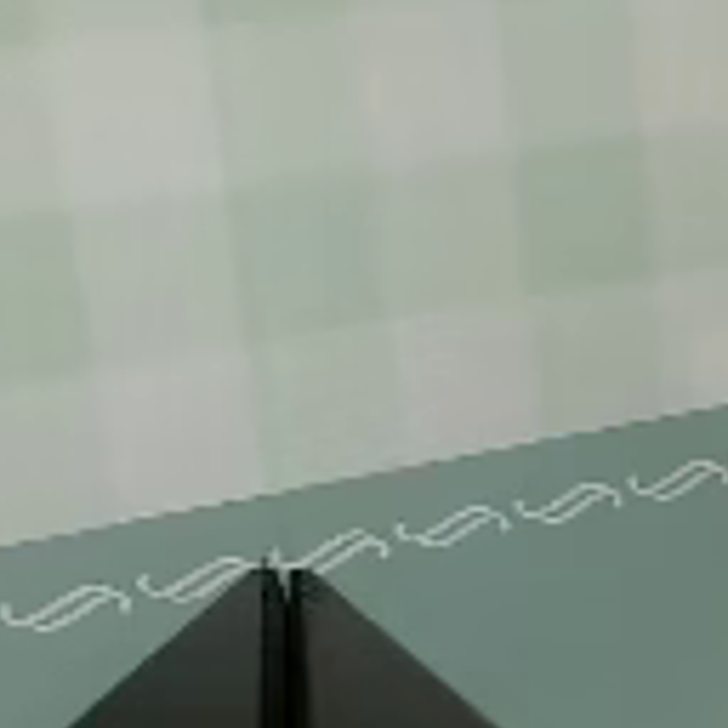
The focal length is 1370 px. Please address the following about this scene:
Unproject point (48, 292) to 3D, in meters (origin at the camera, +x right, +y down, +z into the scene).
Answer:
(-0.076, -0.017, 0.325)

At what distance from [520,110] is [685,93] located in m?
0.049

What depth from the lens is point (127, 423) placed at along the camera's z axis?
33.4cm

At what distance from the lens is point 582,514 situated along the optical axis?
378mm

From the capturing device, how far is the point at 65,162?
324mm

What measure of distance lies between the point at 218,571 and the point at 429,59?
0.463ft

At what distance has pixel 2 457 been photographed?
32.5cm

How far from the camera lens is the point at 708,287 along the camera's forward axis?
0.385m

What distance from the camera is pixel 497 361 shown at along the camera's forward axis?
0.366 m

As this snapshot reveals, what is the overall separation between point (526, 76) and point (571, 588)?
139 millimetres

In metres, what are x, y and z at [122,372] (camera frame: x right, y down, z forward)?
(-0.059, 0.002, 0.333)

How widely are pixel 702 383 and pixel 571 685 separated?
0.092 metres

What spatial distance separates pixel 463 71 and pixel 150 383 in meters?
0.114

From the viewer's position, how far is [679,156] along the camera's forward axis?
37.9cm

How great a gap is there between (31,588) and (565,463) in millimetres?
147

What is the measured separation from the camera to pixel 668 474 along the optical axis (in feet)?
1.268

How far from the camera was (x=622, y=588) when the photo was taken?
38.4 centimetres

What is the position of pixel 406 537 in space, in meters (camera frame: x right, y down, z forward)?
(0.011, 0.046, 0.361)
